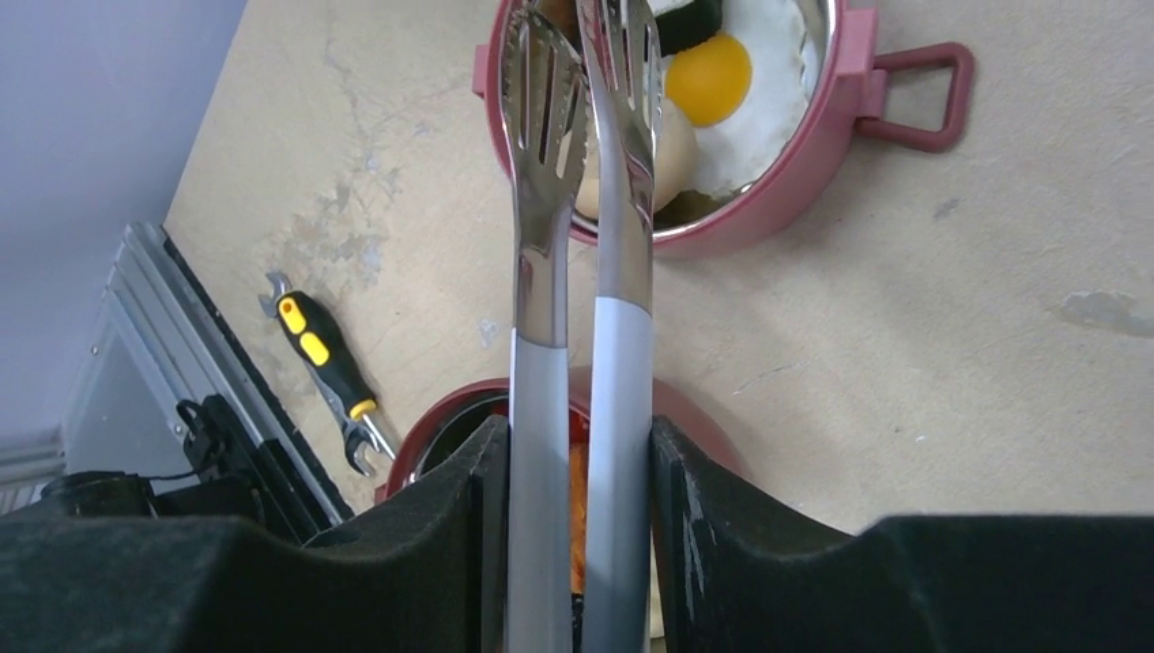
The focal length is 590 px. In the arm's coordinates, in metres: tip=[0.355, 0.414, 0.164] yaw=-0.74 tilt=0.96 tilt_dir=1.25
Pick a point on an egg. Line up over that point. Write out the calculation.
Egg: at (747, 121)
Where the gripper would land: (580, 439)
Error right in the image ≈ 0.010 m
Error up in the image ≈ 0.122 m
Image right, in the arm's axes = (cos(yaw), sin(yaw)) = (cos(-0.74), sin(-0.74)) = (0.738, -0.674)
Image up, in the arm's axes = (-sin(yaw), cos(yaw)) = (0.674, 0.738)
Move = error right * image right + error up * image up = 0.010 * (0.738, -0.674) + 0.122 * (0.674, 0.738) = (0.090, 0.083) m
Goal = tip + move = (0.355, 0.414) + (0.090, 0.083) = (0.445, 0.497) m
Length of the move = sqrt(0.090^2 + 0.083^2) = 0.122 m
Lined up before the move (within 0.02 m)? 0.122 >= 0.02, so no
